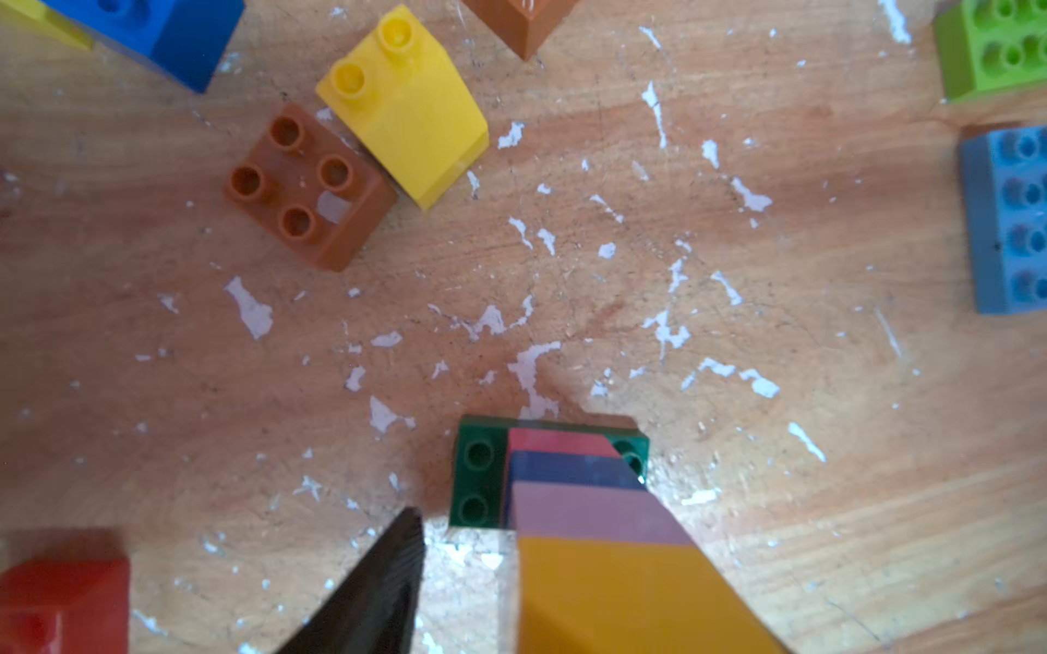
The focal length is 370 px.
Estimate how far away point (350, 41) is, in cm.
12.1
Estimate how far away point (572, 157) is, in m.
0.127
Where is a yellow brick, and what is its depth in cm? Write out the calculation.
Pixel: (394, 89)
Edge pixels: (367, 147), (454, 68)
Span in the image = √((454 − 367)² + (147 − 68)²) = 118 px
Physical span ≈ 3.2 cm
Depth = focal length × physical span ÷ span in the image = 370 × 3.2 ÷ 118 = 10.0 cm
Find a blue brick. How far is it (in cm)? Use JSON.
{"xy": [172, 35], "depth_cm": 10.1}
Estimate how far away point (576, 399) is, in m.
0.128
